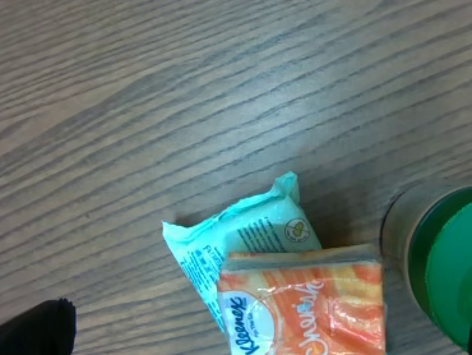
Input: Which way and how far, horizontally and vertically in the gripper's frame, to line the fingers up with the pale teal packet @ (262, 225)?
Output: Move the gripper 7 millimeters to the left and 40 millimeters down.
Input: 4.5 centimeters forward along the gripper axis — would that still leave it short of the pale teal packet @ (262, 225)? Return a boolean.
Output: true
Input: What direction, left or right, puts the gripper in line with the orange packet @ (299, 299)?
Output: Easy: right.
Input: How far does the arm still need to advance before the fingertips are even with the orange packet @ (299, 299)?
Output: Estimated 75 millimeters.
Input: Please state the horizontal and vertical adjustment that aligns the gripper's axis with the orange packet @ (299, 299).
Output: The in-plane displacement from the gripper axis to the orange packet @ (299, 299) amounts to 11 millimeters to the right and 59 millimeters down.
